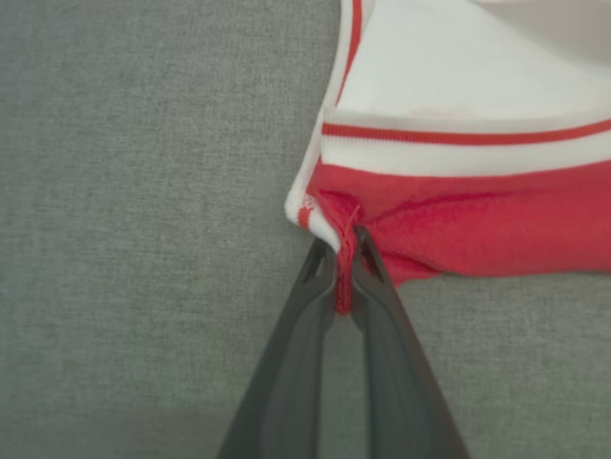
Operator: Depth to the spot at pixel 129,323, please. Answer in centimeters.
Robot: 11 cm
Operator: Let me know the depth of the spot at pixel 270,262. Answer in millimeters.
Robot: 108 mm
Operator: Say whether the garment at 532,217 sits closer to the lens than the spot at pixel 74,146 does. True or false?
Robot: true
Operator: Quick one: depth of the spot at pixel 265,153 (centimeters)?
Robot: 11 cm
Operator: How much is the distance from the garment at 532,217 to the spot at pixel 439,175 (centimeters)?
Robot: 3 cm
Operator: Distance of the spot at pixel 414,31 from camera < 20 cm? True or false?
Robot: true
